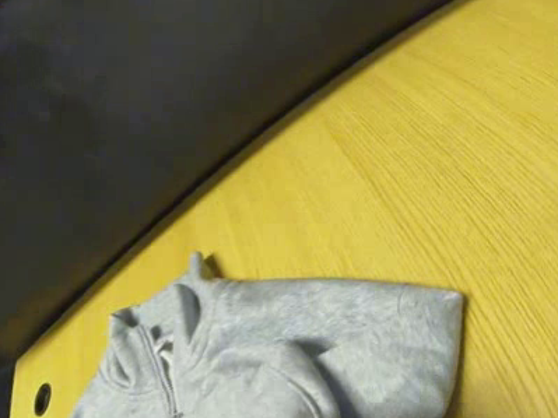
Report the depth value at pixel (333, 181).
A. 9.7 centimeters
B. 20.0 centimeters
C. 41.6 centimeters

C

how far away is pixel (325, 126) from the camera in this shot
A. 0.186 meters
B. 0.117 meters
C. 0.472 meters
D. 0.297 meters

C

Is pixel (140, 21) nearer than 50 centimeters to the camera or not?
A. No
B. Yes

B

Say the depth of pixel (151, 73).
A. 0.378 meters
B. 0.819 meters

A

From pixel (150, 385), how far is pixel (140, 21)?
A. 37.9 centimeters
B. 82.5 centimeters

A

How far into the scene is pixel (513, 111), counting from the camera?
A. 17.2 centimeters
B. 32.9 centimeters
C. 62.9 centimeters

B

